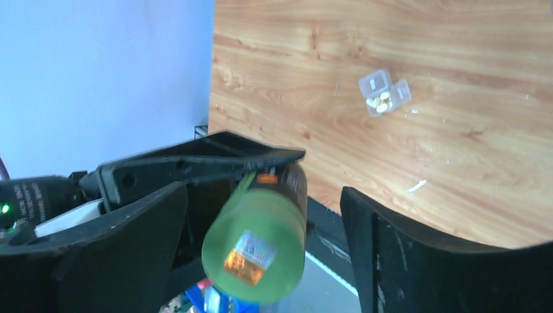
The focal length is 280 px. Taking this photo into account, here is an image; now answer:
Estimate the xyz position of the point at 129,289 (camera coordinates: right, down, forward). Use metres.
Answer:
(-0.048, 0.045, 0.092)

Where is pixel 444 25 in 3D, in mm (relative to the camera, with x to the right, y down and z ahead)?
(210, -159, 341)

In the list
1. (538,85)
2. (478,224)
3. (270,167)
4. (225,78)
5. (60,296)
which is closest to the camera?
(60,296)

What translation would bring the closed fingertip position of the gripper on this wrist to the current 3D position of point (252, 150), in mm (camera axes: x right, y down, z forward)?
(-10, -21, 58)

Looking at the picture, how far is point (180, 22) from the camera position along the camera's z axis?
0.69 meters

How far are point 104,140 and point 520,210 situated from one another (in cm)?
79.3

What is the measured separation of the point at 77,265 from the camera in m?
0.07

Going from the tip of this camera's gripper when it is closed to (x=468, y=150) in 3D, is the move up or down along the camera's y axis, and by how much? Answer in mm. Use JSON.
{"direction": "up", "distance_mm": 24}

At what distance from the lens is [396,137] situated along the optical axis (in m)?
0.41

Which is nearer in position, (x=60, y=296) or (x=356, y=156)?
(x=60, y=296)

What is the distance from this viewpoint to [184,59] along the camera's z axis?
73.3 centimetres

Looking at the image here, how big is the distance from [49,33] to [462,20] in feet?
2.28

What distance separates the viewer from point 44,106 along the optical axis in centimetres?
57.5

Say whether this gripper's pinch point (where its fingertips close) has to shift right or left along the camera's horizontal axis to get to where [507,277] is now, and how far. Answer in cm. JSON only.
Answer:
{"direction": "right", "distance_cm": 4.4}

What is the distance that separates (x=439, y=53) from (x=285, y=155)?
11.31 inches

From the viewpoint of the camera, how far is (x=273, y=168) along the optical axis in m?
0.19

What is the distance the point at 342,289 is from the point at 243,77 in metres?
0.49

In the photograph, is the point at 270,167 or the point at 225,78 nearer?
the point at 270,167

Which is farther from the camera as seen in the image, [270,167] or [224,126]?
[224,126]

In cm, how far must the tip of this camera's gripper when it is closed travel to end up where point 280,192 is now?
1.1

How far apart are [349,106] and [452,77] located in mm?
149

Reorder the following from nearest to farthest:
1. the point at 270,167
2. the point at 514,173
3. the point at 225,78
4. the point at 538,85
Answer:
1. the point at 270,167
2. the point at 538,85
3. the point at 514,173
4. the point at 225,78

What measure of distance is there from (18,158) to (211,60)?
471 millimetres

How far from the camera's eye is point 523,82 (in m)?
0.30

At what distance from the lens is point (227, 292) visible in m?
0.14

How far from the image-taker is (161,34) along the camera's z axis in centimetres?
67.1

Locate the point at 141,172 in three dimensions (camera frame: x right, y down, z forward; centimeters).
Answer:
(-7.8, 1.0, 16.3)
